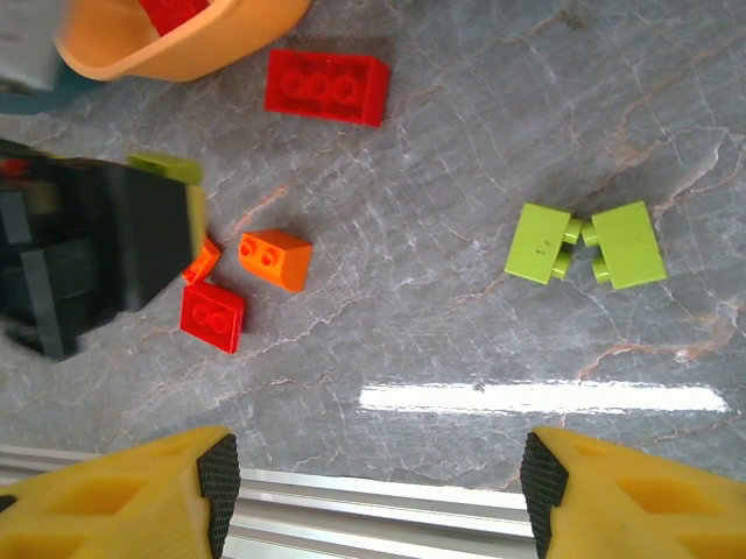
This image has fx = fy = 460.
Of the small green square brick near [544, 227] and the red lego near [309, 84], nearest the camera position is the small green square brick.
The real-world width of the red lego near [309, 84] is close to 32 millimeters.
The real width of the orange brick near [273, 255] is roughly 42 millimeters.
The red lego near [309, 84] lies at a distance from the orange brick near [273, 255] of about 93 millimeters.
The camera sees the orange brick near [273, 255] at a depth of 256 millimeters.
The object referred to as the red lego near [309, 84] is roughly 66 millimeters long.
